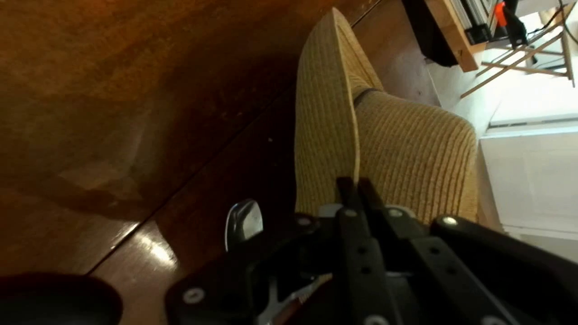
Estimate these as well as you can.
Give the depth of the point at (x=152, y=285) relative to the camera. about 25.0 cm
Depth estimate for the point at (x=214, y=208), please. about 28.3 cm
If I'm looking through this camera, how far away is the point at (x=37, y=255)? about 20.7 cm
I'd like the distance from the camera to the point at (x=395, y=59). about 46.3 cm
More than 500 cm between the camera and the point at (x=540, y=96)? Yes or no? no
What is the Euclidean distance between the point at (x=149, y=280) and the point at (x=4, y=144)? about 12.9 cm
